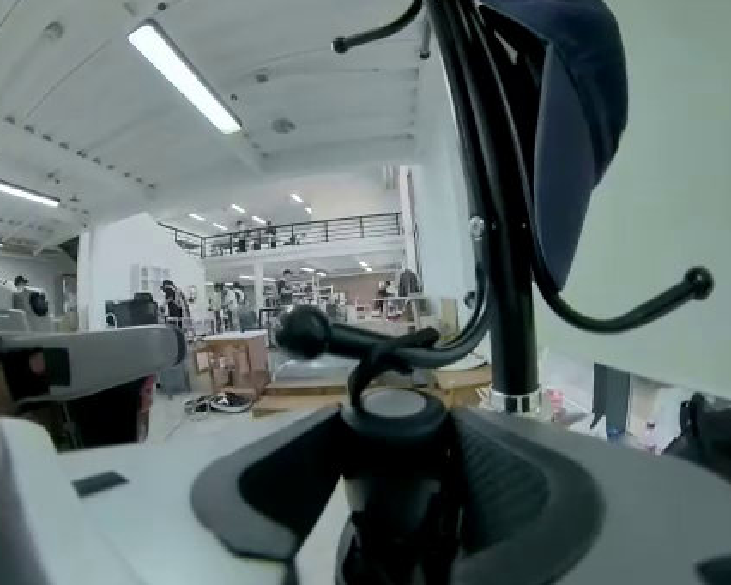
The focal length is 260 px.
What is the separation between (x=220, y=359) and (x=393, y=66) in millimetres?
3399

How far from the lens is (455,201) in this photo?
1725 millimetres

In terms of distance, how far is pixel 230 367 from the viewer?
2.795m

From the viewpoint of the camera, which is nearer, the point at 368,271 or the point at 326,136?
the point at 326,136

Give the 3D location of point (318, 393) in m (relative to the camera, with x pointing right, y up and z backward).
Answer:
(-0.515, -1.073, -2.690)

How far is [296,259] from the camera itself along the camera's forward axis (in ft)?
13.338

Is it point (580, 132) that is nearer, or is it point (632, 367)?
point (580, 132)

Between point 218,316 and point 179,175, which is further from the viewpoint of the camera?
point 218,316

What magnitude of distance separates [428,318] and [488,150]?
2.884 metres

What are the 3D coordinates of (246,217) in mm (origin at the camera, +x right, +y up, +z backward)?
(-2129, 1310, -4378)

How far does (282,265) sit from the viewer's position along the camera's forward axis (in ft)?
13.510

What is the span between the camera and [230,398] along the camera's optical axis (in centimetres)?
261.6

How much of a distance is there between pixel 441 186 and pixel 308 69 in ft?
4.908

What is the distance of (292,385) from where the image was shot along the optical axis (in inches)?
114.67

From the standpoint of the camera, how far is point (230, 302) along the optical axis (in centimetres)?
416.3

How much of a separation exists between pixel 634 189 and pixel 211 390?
3678 millimetres

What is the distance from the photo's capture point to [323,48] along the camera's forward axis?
1.525m

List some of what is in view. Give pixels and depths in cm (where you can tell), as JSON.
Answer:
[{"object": "ball-tipped hook", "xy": [296, 333], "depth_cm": 10.7}, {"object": "folded black umbrella", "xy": [378, 566]}, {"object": "dark cap", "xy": [579, 88], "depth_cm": 8.3}]
